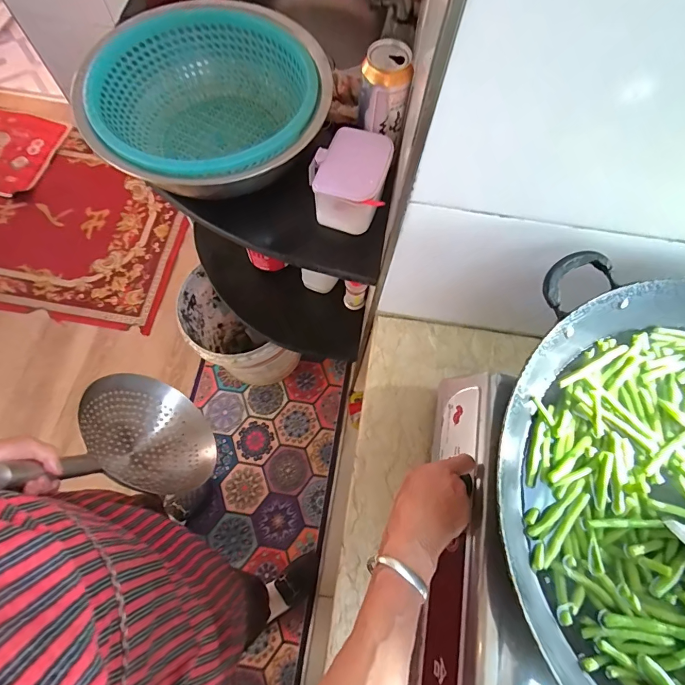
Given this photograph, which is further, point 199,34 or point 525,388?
point 199,34

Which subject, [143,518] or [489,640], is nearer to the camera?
[489,640]

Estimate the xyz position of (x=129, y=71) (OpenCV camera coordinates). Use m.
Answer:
(-0.312, -0.395, 0.586)

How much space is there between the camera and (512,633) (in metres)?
0.403

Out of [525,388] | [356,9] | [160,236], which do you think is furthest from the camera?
[160,236]

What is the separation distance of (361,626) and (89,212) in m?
1.667

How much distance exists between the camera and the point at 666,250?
416 millimetres

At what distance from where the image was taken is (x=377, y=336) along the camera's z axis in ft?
2.092

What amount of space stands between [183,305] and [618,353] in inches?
36.46

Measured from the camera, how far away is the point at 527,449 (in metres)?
0.376

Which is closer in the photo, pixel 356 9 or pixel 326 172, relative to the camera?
pixel 326 172

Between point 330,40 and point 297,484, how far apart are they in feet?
4.110

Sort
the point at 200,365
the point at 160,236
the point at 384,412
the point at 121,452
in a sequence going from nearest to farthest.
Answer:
the point at 384,412 → the point at 121,452 → the point at 200,365 → the point at 160,236

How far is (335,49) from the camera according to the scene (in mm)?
1125

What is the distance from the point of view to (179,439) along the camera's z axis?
86.0 centimetres

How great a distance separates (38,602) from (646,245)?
1.945 ft

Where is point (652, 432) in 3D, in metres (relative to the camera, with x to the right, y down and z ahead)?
(0.297, 0.087, 0.385)

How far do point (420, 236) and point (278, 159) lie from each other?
0.207 metres

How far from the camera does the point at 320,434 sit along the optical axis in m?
1.222

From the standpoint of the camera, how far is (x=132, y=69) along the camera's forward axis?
589 mm

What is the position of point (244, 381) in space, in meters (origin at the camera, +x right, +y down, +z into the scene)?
(-0.309, 0.125, 1.272)

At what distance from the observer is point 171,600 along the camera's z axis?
1.530 feet

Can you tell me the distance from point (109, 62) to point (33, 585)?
2.066 feet
